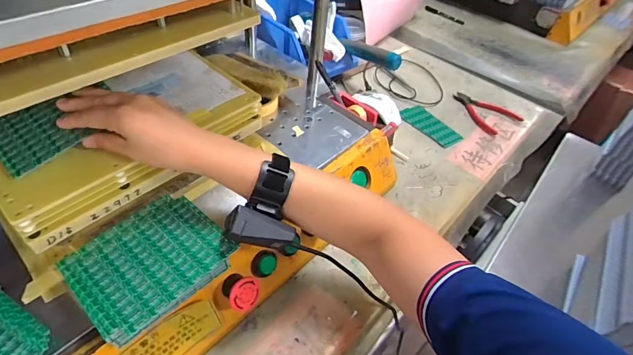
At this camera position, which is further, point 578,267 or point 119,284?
point 578,267

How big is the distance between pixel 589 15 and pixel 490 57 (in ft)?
1.432

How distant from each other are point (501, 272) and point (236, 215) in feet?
1.827

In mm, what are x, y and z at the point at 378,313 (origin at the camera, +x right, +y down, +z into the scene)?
(78, 171, 471)

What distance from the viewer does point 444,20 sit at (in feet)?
3.607

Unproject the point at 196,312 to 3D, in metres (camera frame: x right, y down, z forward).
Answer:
(-0.128, 0.144, 0.397)

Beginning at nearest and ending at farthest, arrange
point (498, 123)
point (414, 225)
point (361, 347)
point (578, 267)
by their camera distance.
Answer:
point (414, 225) → point (361, 347) → point (578, 267) → point (498, 123)

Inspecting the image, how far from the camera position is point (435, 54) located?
3.310ft

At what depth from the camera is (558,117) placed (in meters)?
0.825

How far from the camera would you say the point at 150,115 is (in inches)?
13.90

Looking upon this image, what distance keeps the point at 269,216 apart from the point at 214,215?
0.344 feet

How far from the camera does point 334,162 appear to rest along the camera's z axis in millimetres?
534

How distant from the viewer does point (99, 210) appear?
386 mm

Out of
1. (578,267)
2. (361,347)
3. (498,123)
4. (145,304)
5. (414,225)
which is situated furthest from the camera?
(498,123)

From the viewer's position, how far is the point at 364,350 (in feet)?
1.517

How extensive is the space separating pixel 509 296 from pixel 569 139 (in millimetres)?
864

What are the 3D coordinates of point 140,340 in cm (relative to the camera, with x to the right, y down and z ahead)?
(-17.3, 16.0, 36.5)

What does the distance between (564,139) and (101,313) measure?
3.601 ft

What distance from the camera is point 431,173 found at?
654mm

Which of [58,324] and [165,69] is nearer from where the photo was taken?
[58,324]

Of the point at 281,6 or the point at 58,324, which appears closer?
the point at 58,324

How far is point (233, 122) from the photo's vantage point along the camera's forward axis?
1.536ft

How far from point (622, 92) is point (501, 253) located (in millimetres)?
1575
